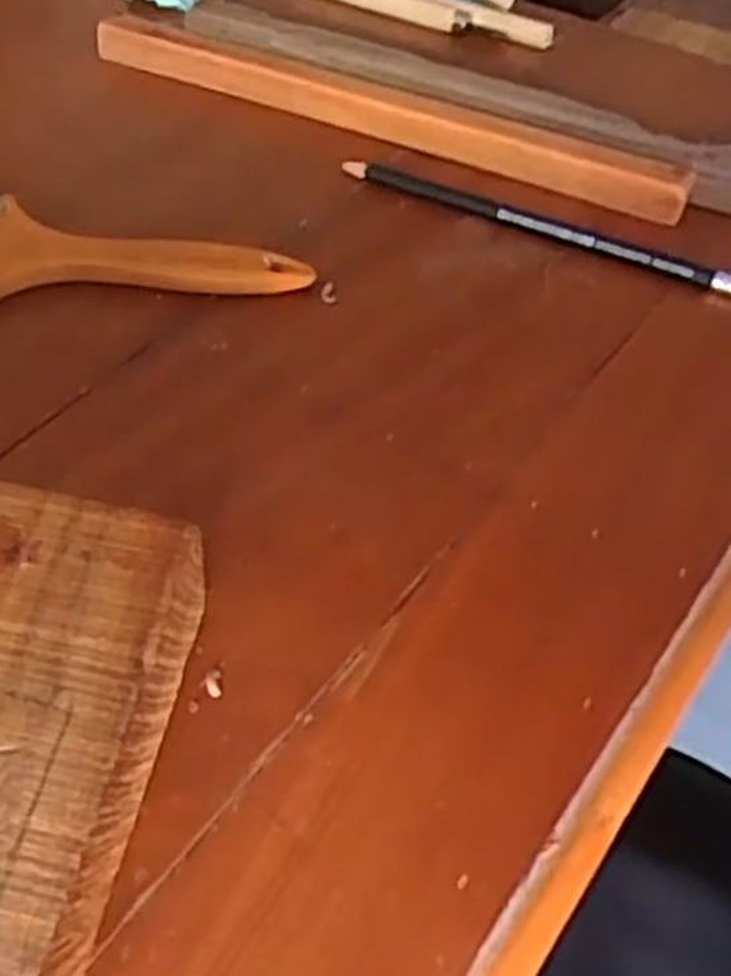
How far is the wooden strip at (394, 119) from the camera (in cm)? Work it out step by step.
Edge pixels: (98, 31), (687, 199)
True size: about 28.6 cm
Apparent size = sqrt((687 - 98)^2 + (199 - 31)^2) = 612 px
Focal length: about 990 px
Distance = focal length * true size / apparent size = 990 * 28.6 / 612 = 46.3 cm
